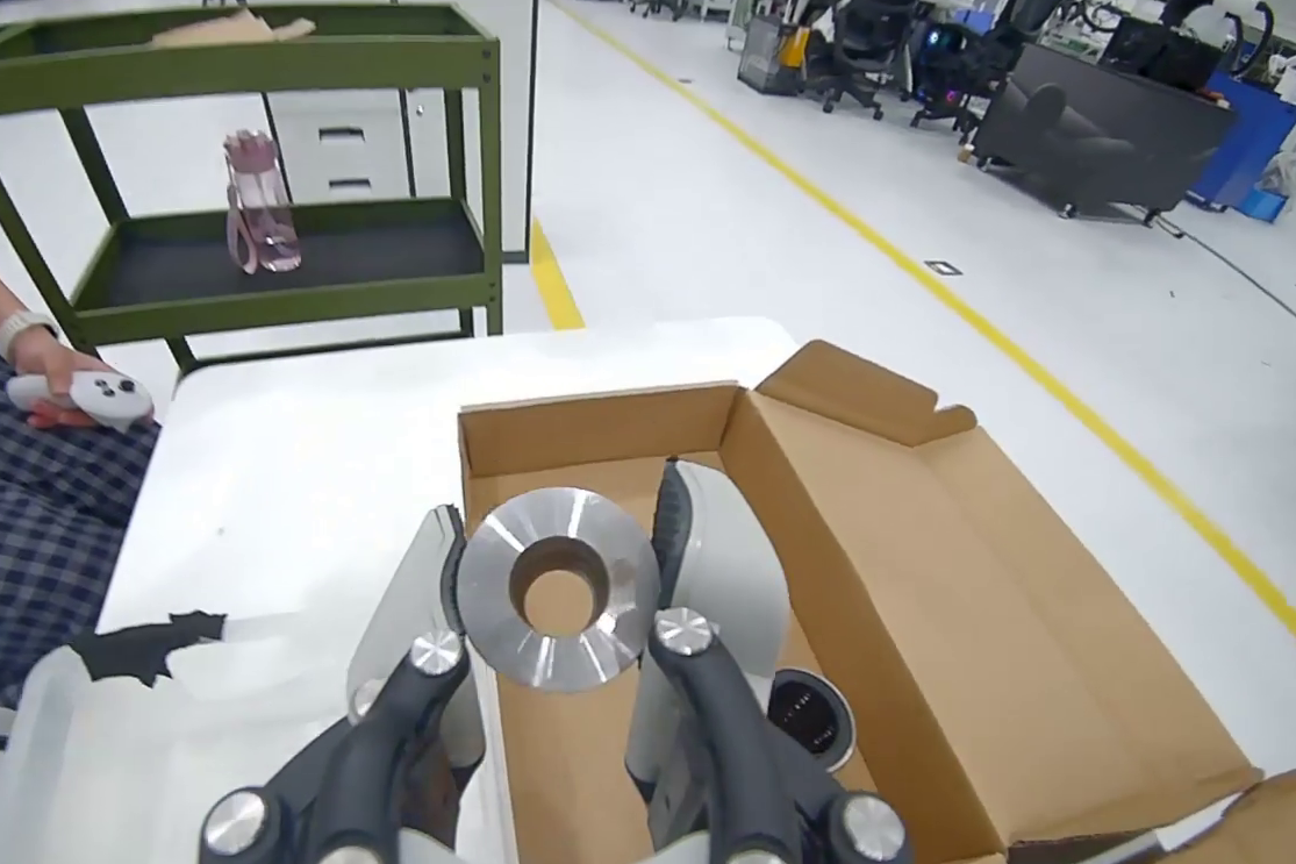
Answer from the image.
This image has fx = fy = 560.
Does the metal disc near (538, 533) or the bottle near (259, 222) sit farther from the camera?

bottle

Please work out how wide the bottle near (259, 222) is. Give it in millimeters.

99

